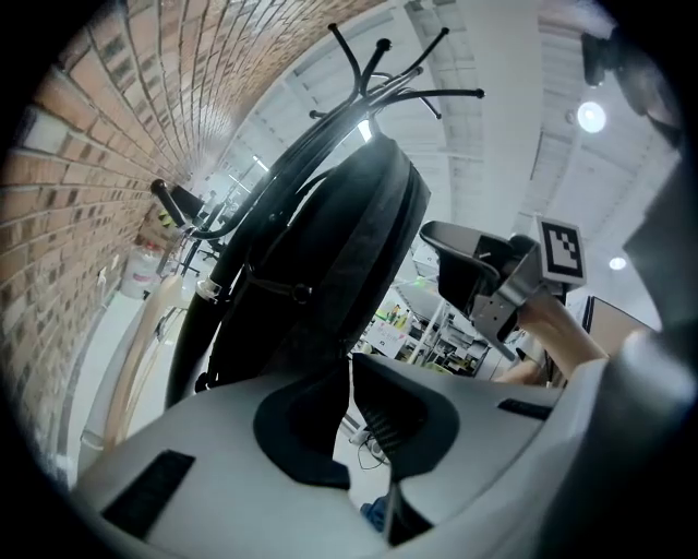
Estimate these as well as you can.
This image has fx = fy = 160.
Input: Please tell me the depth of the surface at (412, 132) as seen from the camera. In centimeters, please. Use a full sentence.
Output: The surface at (412, 132) lies at roughly 132.2 cm from the camera.
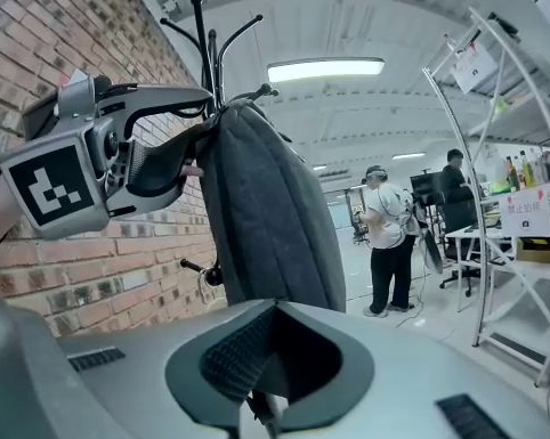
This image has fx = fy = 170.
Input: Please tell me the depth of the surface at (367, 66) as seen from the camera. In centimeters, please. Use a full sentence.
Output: The surface at (367, 66) lies at roughly 116.5 cm from the camera.
